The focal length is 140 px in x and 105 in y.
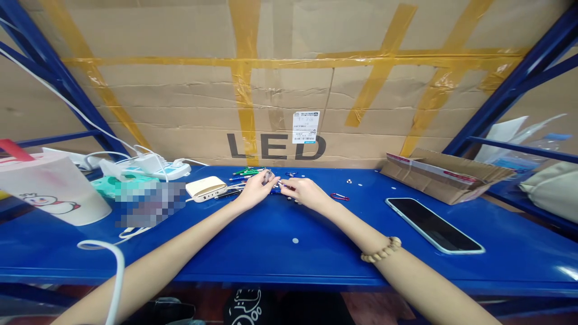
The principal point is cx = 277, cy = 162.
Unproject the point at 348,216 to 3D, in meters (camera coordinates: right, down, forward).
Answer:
(0.123, 0.123, 0.246)

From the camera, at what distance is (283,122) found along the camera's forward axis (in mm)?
431

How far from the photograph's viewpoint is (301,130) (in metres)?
0.45

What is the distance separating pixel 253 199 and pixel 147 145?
0.50 metres

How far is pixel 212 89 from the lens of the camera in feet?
1.23

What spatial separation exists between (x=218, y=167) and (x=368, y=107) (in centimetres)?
56.3

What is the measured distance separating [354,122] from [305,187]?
0.32m

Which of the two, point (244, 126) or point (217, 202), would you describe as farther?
point (244, 126)

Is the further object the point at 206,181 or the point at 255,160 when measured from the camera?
the point at 255,160

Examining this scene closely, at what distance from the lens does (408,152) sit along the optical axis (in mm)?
489

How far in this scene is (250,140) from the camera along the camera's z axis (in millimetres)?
480

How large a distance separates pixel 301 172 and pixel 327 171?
9.5cm

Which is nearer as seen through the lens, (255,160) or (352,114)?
(352,114)

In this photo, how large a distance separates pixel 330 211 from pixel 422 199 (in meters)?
0.32

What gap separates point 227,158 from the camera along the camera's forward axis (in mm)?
532

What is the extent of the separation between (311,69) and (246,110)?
0.21 m

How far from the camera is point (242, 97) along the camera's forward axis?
388mm

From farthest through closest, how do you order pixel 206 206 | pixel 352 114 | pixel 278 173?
pixel 278 173 > pixel 352 114 > pixel 206 206

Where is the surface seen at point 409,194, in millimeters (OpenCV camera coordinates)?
(366, 114, 393)

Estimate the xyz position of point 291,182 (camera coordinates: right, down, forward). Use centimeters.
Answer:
(2.9, 5.4, 29.8)

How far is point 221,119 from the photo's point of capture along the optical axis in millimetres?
438

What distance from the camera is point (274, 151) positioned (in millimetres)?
505

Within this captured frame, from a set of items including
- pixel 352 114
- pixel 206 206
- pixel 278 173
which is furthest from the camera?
pixel 278 173
